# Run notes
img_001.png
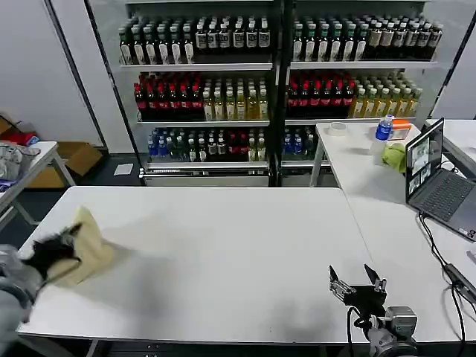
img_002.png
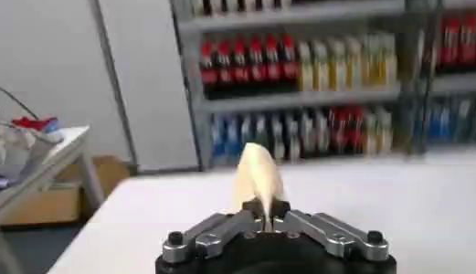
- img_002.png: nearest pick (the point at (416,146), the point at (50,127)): The point at (50,127)
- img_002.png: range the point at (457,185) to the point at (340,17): 1.215 m
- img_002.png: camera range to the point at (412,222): 0.464 m
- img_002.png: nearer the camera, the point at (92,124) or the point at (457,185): The point at (457,185)
